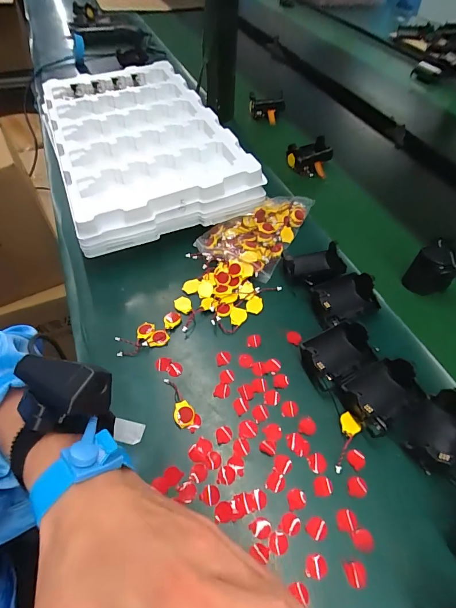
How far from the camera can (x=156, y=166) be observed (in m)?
0.475

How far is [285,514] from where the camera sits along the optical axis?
0.957ft

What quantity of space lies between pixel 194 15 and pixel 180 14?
4.4cm

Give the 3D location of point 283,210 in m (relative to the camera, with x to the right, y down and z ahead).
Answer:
(0.081, -0.135, 0.495)

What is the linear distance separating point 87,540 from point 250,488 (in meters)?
0.164

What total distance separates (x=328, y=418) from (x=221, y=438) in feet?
0.347

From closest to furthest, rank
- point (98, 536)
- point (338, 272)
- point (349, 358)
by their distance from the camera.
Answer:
point (98, 536) → point (349, 358) → point (338, 272)

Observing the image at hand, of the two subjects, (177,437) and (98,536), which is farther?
(177,437)

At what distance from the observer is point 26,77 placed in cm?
129.1

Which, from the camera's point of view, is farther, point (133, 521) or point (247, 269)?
point (247, 269)

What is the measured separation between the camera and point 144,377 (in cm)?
36.3

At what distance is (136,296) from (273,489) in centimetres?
26.7

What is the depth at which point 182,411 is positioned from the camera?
336 mm

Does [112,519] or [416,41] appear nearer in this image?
[112,519]

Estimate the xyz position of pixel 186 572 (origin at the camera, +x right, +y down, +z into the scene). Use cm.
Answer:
(-1.8, 11.8, 15.0)

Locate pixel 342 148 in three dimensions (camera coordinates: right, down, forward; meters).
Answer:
(0.234, -0.318, 0.699)

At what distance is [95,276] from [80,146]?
21.6 centimetres

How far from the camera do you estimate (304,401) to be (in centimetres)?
34.6

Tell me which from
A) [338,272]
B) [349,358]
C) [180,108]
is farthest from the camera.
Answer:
[180,108]

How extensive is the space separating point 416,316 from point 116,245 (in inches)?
15.57

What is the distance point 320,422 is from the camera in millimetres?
333

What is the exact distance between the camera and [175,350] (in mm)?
385

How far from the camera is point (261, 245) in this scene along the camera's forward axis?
45.8 centimetres
